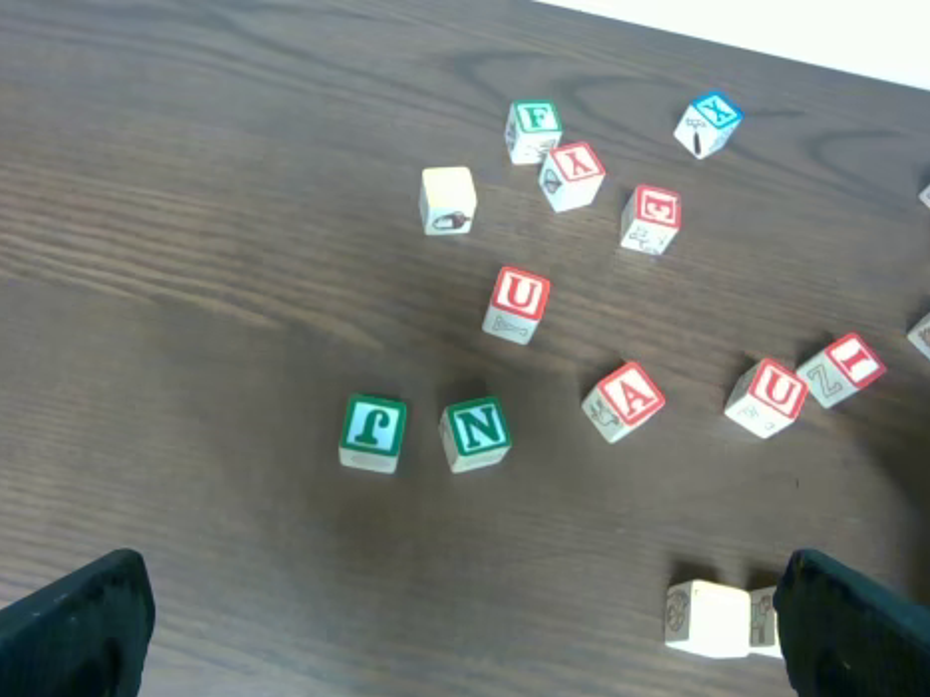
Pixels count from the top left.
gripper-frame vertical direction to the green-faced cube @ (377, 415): down
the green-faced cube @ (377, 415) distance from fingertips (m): 0.241
